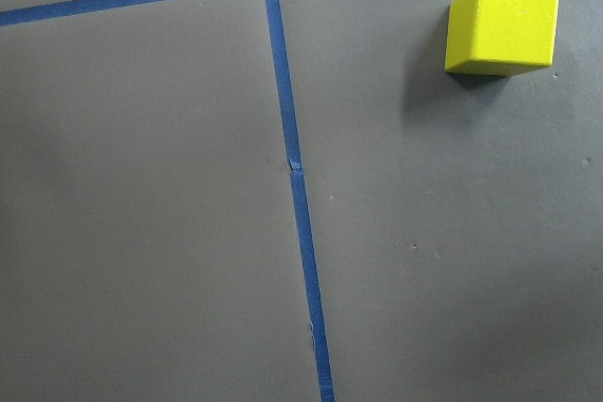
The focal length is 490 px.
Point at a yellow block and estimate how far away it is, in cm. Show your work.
Position in the image: (501, 26)
Opposite edges: (447, 24), (556, 32)
Size in pixels = sqrt((556 - 447)**2 + (32 - 24)**2) = 109 px
Actual size ~ 6.7 cm
Depth = focal length * actual size / size in pixels = 490 * 6.7 / 109 = 30.1 cm
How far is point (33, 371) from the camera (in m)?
0.36
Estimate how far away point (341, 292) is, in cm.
35.5
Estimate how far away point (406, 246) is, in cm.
35.1
